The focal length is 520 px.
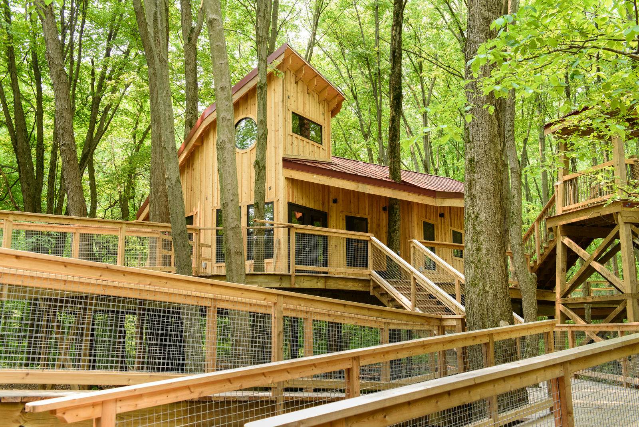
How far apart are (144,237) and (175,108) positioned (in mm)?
19722

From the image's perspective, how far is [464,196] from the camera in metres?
7.45

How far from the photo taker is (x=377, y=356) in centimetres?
509

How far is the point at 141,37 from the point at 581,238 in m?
14.2

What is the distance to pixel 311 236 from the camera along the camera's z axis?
1227cm

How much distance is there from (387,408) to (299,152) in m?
13.1

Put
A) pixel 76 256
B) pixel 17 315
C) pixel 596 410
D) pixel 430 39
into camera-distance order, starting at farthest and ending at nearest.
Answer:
pixel 430 39, pixel 76 256, pixel 17 315, pixel 596 410

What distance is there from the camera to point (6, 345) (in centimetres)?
472

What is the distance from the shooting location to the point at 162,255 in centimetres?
1209

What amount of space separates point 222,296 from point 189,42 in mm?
9749

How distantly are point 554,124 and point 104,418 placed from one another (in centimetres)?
1316

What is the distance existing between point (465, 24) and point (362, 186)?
11.7 meters

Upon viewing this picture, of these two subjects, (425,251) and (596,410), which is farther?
(425,251)

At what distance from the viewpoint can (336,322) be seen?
6961 millimetres

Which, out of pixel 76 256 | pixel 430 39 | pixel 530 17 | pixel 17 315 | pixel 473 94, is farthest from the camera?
pixel 430 39

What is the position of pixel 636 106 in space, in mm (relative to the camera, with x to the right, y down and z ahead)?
(4331, -1453, 7070)

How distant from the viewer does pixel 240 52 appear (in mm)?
29547

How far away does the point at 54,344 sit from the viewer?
5301 millimetres

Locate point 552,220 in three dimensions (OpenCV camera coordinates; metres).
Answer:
(6.76, 0.21, 15.00)

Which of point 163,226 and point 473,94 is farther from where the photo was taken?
point 163,226

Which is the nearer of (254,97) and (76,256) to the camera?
(76,256)

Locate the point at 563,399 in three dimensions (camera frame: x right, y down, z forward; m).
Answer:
(1.65, 1.25, 3.50)

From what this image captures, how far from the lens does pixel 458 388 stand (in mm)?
2924
